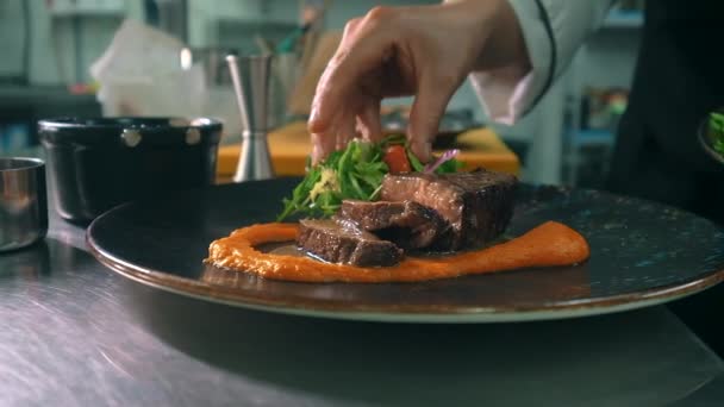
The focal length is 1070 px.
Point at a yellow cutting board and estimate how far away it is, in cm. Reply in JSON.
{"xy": [300, 148], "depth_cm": 87.0}
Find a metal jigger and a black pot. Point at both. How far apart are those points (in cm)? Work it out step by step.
Metal jigger: pixel (253, 114), depth ≈ 69.7 cm
Black pot: pixel (124, 158), depth ≈ 57.6 cm
Gap in the image plane ≈ 6.6 cm
Depth gap = 69.7 - 57.6 = 12.1 cm
Total distance = √(gap in the image plane² + depth gap²) = √(6.6² + 12.1²) = 13.8 cm
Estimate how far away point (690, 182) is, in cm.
72.7
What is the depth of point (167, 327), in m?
0.444
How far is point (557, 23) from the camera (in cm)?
68.7
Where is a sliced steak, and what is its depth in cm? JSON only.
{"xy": [459, 202], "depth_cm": 52.6}
